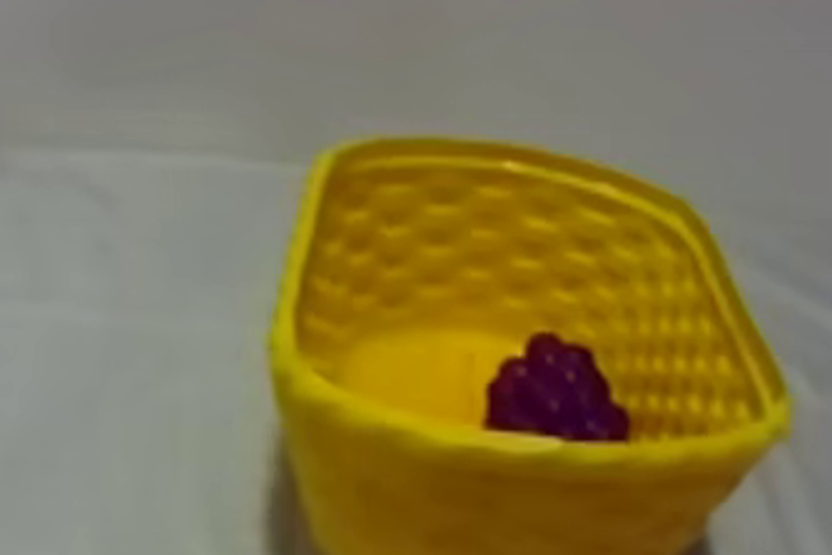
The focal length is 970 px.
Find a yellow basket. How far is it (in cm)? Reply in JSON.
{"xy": [519, 513], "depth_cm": 29.2}
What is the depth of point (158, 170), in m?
0.597
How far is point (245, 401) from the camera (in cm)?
43.6
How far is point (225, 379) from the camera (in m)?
0.447
